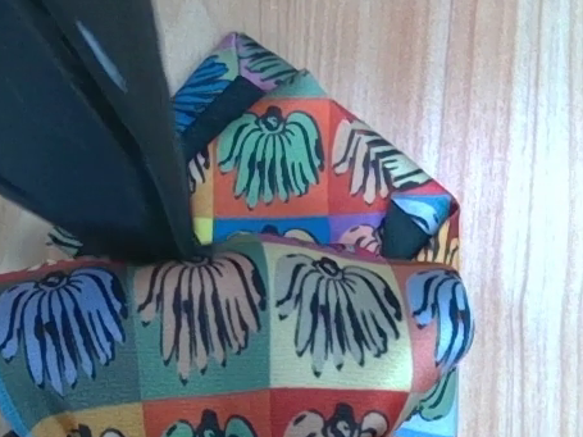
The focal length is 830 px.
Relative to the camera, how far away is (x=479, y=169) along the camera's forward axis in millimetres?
169

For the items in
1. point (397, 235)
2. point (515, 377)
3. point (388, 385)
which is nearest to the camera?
point (388, 385)

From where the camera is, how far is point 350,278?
0.358 ft

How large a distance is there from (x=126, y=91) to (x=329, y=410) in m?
0.045

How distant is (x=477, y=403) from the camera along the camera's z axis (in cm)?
16.4

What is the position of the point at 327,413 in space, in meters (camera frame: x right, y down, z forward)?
(0.004, 0.024, 0.101)

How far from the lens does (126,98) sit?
90 mm

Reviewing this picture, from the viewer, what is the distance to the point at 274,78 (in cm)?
15.7

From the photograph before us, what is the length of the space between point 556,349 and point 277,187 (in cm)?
6.7

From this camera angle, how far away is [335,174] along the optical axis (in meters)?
0.144

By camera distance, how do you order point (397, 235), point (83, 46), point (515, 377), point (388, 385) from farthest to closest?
point (515, 377)
point (397, 235)
point (388, 385)
point (83, 46)

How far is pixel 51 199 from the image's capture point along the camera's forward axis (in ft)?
0.345

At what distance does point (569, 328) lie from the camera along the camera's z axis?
16.8 cm

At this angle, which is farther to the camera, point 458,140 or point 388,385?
point 458,140

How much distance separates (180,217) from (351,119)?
0.053 metres

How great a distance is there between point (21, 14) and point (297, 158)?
0.237ft

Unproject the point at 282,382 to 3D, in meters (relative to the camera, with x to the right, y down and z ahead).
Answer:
(-0.001, 0.020, 0.101)

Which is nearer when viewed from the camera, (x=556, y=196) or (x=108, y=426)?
(x=108, y=426)

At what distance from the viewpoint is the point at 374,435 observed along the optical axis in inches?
4.05

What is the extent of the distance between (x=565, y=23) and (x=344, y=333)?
0.329 feet

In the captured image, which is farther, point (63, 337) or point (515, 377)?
point (515, 377)

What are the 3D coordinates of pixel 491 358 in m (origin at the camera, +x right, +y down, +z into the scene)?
(0.038, 0.027, 0.166)
